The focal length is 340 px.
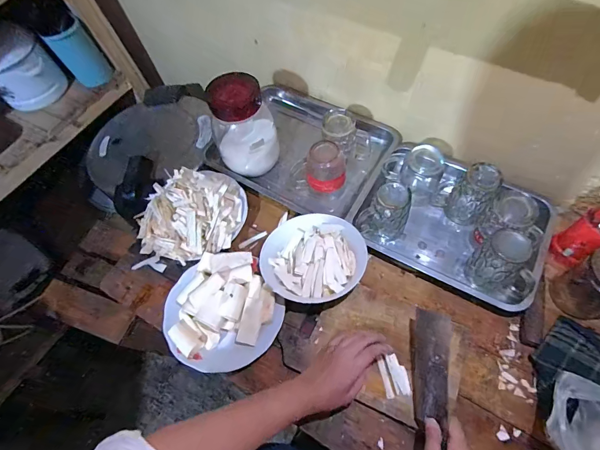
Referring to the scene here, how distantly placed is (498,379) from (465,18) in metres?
0.570

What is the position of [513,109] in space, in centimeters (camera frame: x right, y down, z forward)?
(36.5, -19.8, 56.3)

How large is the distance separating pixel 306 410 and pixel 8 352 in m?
1.246

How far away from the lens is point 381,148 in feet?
2.562

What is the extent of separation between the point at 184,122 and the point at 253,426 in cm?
87.2

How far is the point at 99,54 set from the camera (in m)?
1.013

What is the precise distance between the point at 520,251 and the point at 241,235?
0.505m

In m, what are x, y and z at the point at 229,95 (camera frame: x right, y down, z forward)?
(-0.132, -0.242, 0.638)

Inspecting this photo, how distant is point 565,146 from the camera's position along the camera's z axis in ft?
1.876

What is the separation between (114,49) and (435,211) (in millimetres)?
1033

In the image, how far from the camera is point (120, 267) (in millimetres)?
731

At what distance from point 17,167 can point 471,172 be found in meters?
1.164

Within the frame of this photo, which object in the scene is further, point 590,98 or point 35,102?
point 35,102

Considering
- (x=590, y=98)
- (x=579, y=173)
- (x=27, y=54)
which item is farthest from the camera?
(x=27, y=54)

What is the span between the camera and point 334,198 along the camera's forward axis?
0.760 m

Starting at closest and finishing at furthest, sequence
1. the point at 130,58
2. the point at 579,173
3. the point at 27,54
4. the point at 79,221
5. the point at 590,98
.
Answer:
the point at 590,98, the point at 579,173, the point at 27,54, the point at 130,58, the point at 79,221

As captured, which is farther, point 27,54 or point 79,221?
point 79,221

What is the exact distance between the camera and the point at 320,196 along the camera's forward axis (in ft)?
2.501

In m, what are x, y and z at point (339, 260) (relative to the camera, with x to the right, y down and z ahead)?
(0.071, 0.063, 0.602)

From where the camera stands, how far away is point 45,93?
104.4cm

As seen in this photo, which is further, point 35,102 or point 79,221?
point 79,221

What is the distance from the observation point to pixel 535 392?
534 millimetres

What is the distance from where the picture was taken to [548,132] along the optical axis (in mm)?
565
